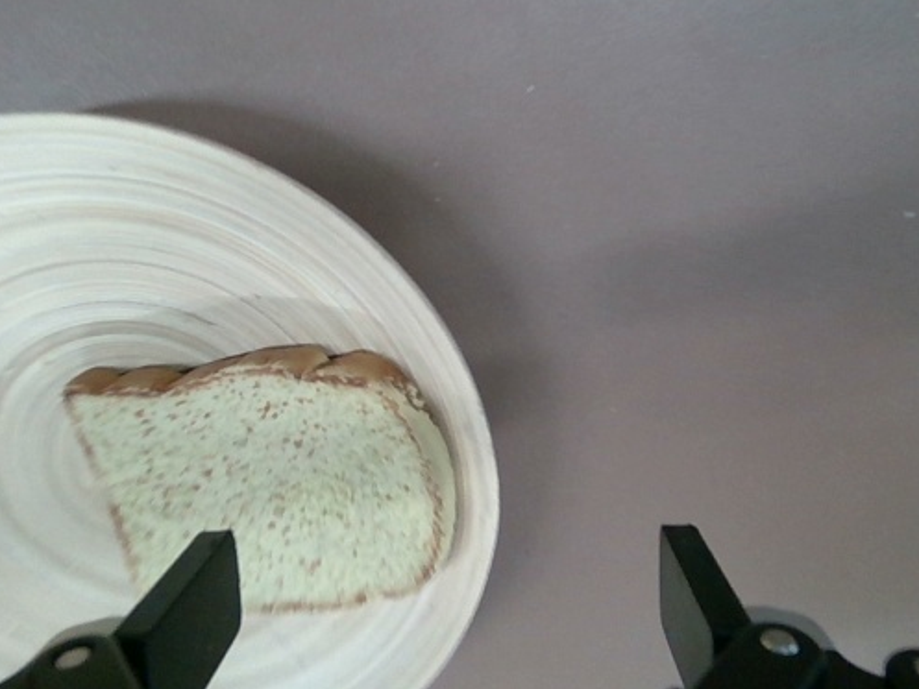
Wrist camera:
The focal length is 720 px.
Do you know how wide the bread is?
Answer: Close to 131 mm.
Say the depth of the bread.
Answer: 268 mm.
